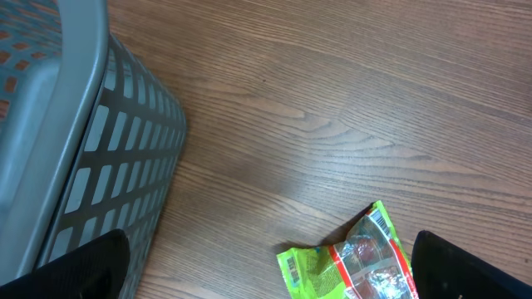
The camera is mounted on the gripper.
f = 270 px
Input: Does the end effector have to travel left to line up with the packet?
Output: no
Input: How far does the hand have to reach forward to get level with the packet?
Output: roughly 0.167 meters
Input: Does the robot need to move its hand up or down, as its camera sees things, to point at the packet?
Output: down
